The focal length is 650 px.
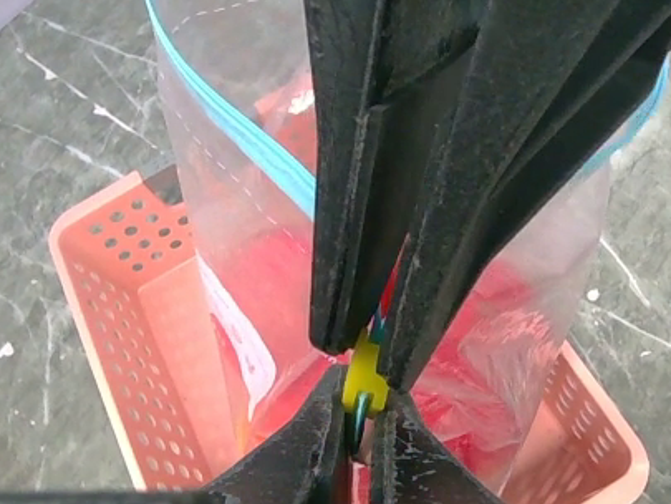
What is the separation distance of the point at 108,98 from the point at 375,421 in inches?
20.20

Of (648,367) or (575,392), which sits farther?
(648,367)

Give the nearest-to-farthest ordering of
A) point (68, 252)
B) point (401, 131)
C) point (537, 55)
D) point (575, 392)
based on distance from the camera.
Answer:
point (537, 55) → point (401, 131) → point (575, 392) → point (68, 252)

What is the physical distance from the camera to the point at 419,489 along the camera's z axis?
0.079m

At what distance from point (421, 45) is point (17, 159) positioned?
20.99 inches

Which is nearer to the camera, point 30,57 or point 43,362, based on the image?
point 43,362

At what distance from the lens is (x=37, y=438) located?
0.430 meters

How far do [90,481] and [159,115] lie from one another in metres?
0.283

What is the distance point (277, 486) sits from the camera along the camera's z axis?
3.14 inches

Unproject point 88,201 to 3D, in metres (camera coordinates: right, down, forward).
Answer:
(-0.144, -0.029, 0.400)

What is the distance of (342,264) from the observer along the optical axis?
4.03 inches

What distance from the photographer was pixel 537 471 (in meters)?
0.338

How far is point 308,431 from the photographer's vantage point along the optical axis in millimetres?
101

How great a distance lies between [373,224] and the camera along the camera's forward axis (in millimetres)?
101

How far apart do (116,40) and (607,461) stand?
1.701 feet

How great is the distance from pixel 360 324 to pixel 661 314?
312mm

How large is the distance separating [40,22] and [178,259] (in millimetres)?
316

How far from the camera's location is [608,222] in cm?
40.0

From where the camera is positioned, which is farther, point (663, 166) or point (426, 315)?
point (663, 166)

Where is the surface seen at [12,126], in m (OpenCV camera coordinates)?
(-0.267, -0.103, 0.573)

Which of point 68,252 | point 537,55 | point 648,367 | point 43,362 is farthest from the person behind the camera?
point 43,362

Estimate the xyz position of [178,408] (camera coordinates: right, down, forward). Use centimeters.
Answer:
(-9.5, 9.6, 39.8)

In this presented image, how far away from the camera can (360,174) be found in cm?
9.3
